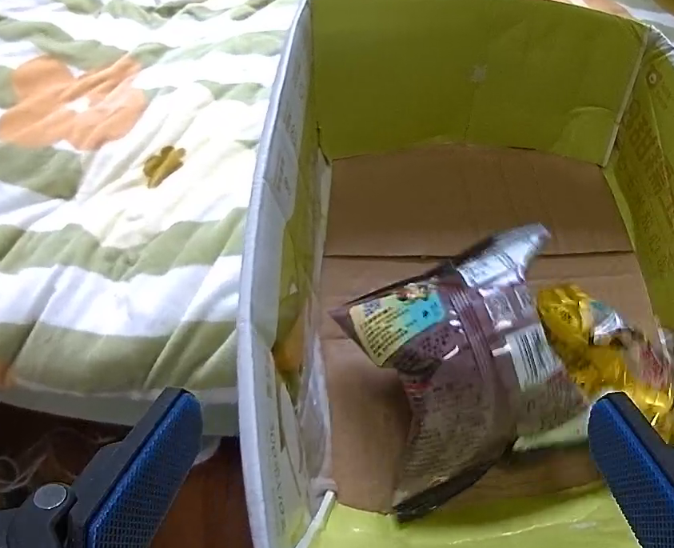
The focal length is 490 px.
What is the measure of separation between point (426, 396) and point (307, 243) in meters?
0.104

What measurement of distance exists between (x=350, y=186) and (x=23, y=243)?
1.454ft

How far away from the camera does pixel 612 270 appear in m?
0.304

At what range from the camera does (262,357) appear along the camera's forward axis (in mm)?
150

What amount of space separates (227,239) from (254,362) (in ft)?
1.310

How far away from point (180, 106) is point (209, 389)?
39.7 cm

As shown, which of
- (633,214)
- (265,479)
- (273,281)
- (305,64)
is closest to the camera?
(265,479)

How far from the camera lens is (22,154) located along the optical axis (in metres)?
0.565

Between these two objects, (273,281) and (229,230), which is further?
(229,230)

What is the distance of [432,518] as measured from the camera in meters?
0.216

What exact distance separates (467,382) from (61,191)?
0.594 metres

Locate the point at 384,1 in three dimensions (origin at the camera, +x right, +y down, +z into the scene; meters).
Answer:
(0.025, -0.168, 0.269)

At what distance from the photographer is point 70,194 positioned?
0.581 meters

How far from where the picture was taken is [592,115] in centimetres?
32.6

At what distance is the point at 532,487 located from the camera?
218 millimetres

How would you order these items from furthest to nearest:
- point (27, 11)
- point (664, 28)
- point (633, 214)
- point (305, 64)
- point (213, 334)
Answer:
point (664, 28) → point (27, 11) → point (213, 334) → point (633, 214) → point (305, 64)

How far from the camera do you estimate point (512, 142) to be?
354 mm

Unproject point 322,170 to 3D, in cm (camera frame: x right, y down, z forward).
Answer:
(-1.0, -6.9, 32.5)

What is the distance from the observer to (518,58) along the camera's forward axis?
0.299 meters

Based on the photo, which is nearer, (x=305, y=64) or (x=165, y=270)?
(x=305, y=64)

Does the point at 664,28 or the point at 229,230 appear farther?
the point at 664,28

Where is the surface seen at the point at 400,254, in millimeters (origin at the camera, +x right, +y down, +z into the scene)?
(40, -12, 309)

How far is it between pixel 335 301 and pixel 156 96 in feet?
1.727
